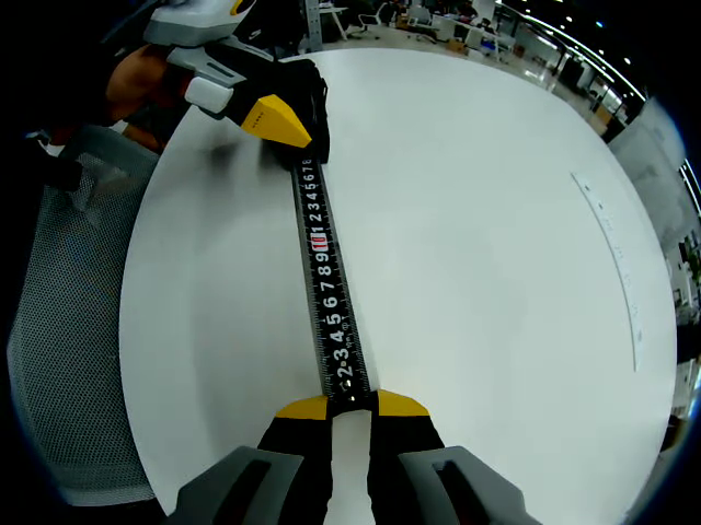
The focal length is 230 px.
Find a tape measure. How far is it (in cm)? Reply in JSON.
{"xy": [340, 352], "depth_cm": 11.1}
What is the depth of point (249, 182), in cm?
17.1
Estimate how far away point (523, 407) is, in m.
0.116
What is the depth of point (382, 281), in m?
0.145
